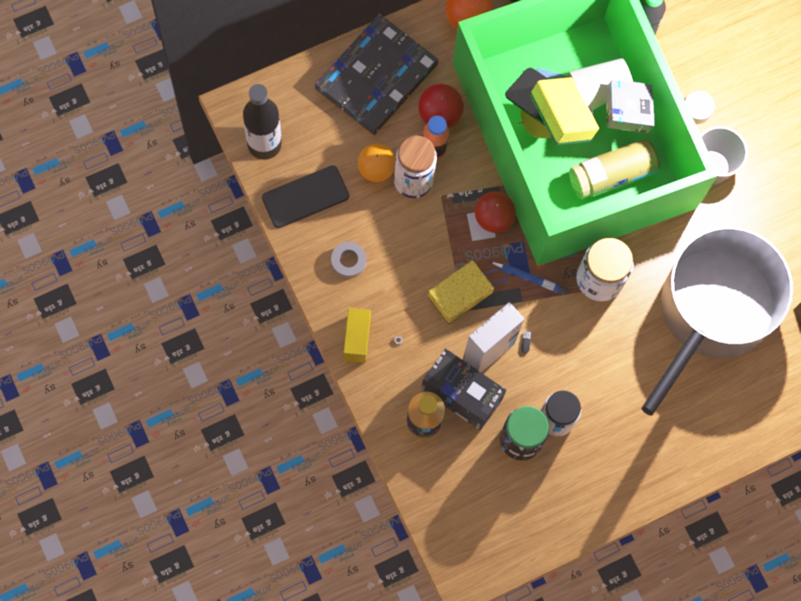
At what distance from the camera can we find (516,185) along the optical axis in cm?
287.8

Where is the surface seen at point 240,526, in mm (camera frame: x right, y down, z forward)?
(-325, 460, 3490)

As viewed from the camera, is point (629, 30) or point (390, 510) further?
point (390, 510)

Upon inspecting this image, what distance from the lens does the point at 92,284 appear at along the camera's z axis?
3617mm

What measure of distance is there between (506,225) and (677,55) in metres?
0.463

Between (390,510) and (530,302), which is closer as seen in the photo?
(530,302)

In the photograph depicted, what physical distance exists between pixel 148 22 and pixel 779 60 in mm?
1443

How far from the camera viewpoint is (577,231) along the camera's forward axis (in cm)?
281.2

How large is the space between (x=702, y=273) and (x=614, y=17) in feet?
1.559

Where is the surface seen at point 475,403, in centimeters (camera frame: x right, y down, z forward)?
(12.1, 16.8, 278.7)

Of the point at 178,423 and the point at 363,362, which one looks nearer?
the point at 363,362

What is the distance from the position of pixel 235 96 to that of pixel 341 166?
0.226 metres

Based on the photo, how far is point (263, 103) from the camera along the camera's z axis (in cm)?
276.6

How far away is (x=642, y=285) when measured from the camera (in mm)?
2931

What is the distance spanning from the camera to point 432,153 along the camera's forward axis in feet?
9.300

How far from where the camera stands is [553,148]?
2989 mm

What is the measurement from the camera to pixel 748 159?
2999 millimetres
